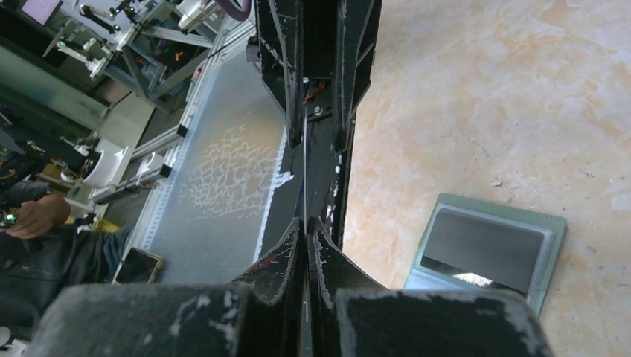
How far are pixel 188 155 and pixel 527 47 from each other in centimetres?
67.3

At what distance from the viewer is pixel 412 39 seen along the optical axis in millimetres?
456

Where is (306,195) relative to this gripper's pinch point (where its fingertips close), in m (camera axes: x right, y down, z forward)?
(-0.008, -0.001, 0.292)

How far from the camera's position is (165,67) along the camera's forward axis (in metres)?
3.484

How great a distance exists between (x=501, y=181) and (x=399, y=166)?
110 millimetres

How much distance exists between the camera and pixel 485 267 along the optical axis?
10.18 inches

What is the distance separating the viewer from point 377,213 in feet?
1.181

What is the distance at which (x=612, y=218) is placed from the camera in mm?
229

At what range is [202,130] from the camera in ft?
2.539

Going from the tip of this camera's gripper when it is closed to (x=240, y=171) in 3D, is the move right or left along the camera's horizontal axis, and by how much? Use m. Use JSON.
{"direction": "left", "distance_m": 0.130}

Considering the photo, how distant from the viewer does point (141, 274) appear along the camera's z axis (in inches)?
23.72

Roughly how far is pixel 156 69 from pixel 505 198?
410.8 centimetres

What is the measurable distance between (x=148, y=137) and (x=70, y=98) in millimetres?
2854

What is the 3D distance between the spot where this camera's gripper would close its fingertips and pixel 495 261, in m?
0.187

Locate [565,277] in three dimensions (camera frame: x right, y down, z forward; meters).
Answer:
(0.181, 0.070, 0.231)

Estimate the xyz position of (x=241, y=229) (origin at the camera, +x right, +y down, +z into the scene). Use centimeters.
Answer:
(-11.4, 7.5, 49.5)

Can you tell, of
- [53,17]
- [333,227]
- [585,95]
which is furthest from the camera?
[53,17]

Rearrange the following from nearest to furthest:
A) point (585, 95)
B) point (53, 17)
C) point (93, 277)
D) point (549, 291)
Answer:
point (549, 291) < point (585, 95) < point (93, 277) < point (53, 17)

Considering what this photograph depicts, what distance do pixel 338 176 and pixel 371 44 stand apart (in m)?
0.253

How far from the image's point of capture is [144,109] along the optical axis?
14.300 ft

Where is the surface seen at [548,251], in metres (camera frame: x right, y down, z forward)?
(0.173, 0.053, 0.237)

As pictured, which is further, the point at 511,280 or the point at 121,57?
the point at 121,57

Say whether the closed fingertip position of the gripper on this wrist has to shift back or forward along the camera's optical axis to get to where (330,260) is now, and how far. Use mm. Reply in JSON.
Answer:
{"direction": "back", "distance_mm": 54}

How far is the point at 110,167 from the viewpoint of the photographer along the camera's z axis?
93.4 cm

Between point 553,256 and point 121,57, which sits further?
point 121,57
